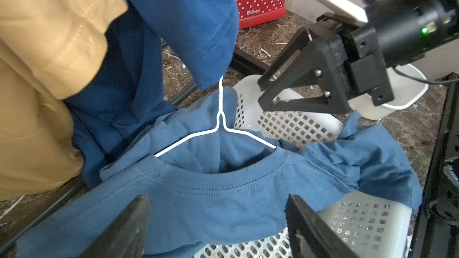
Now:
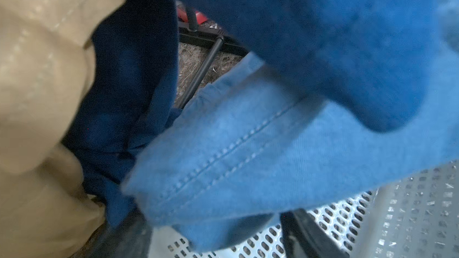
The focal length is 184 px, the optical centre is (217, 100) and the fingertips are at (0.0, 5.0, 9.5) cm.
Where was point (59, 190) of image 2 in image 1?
[49, 136]
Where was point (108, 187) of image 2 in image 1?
[90, 147]
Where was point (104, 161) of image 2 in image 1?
[94, 125]
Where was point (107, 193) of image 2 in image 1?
[87, 151]
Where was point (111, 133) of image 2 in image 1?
[107, 104]
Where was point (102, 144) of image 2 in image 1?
[98, 111]
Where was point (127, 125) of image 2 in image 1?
[121, 102]
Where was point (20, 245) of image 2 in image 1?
[9, 165]
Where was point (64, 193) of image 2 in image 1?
[52, 140]
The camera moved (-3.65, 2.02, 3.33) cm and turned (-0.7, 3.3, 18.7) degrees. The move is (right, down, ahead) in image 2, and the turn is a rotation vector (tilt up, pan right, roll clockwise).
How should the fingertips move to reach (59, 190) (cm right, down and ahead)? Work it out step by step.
Same point in image 1: (49, 136)
Lens distortion: small
With the camera's turn undone = (49, 136) rotated by (0.7, -3.3, -18.7) degrees = (51, 192)
Disparity in x = 51 − 59 = -8 px, too small to triangulate
Estimated depth ≈ 15.4 cm
Right of the camera ≈ -13.4 cm
Down from the camera ≈ 7.1 cm
From the fingertips = (right, down, depth) − fingertips = (-13.4, 7.1, 15.4) − (0.0, 5.0, 9.5) = (-13.4, 2.1, 5.9) cm
Would the fingertips close on that exact spot? no
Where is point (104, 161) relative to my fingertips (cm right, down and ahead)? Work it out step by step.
Same point in image 1: (94, 125)
Lens distortion: small
With the camera's turn undone = (94, 125) rotated by (0.7, -3.3, -18.7) degrees = (94, 165)
Disparity in x = 94 − 104 = -10 px
Pixels from centre = 94 − 217 = -123 px
Depth = (focal length × move right − pixels from centre × move ahead) / disparity = (184 × (-3.65) − (-123) × 3.33) / (-10) = (-671.6 − (-409.59)) / (-10) = -262.01 / (-10) = 26.2 cm
Right of the camera ≈ -16.2 cm
Down from the camera ≈ 8.1 cm
From the fingertips = (right, down, depth) − fingertips = (-16.2, 8.1, 26.2) − (0.0, 5.0, 9.5) = (-16.2, 3.1, 16.7) cm
Would the fingertips close on that exact spot? no
